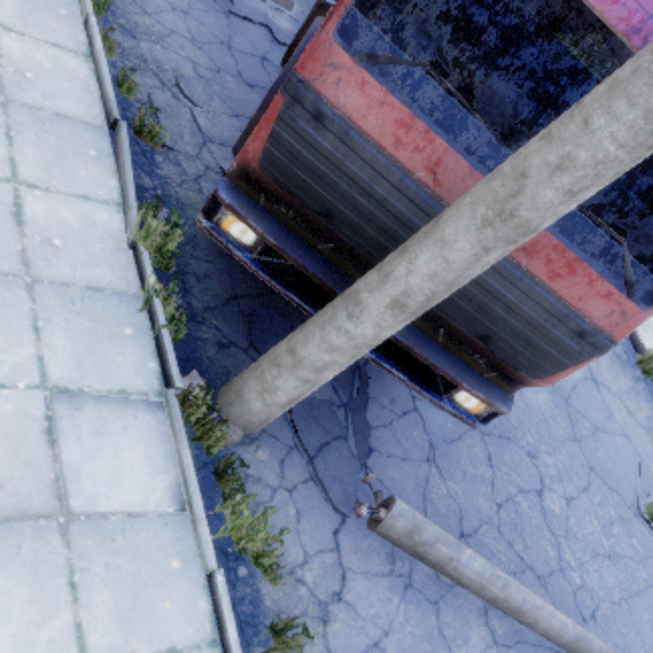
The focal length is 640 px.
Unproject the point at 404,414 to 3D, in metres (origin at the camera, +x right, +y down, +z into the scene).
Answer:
(0.78, 0.96, 6.91)

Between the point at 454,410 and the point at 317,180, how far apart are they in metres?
2.20

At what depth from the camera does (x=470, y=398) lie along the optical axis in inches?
215

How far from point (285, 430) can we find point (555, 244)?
2.55 m

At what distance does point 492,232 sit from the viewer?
3.71 meters

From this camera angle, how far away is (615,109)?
10.8ft

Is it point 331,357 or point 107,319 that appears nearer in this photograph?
point 331,357

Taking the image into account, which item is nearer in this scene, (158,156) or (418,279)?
(418,279)

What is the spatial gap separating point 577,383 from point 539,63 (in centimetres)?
490

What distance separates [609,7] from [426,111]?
1.02 meters

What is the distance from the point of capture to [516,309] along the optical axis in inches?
190

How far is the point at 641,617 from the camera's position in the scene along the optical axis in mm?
7462

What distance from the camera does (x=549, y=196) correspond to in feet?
11.6

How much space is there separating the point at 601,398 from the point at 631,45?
664cm

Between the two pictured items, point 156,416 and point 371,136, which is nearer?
point 371,136

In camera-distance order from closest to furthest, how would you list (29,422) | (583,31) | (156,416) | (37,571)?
1. (37,571)
2. (29,422)
3. (156,416)
4. (583,31)

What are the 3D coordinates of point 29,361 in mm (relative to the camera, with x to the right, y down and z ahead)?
(-2191, 255, 4523)

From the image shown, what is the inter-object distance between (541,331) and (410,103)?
5.93 feet

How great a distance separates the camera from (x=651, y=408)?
1077 cm

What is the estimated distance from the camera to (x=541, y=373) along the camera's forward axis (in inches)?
203

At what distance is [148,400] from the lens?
497cm

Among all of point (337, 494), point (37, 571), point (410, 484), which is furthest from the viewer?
point (410, 484)

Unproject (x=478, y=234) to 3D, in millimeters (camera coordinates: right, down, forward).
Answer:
(772, -441, 3743)
